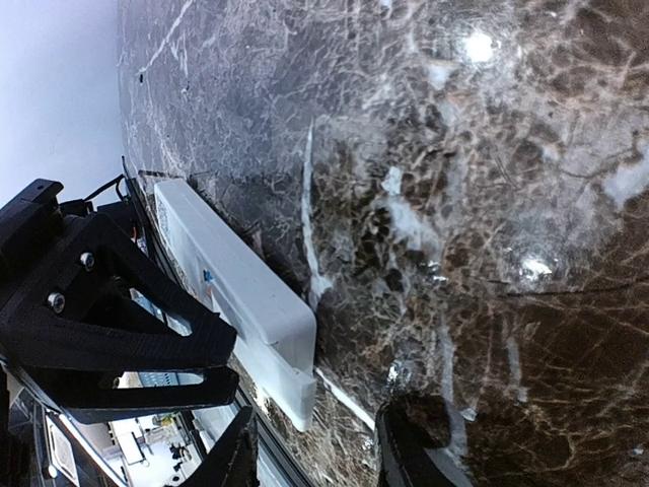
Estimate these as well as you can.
lens-to-spot at 126,19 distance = 0.351 m
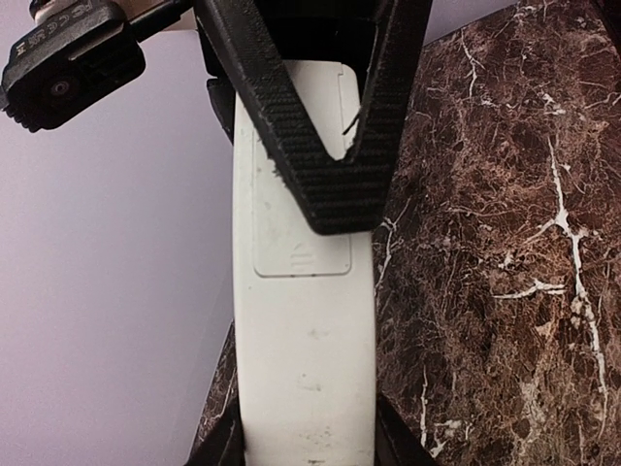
lens-to-spot at 156,289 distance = 0.624 m
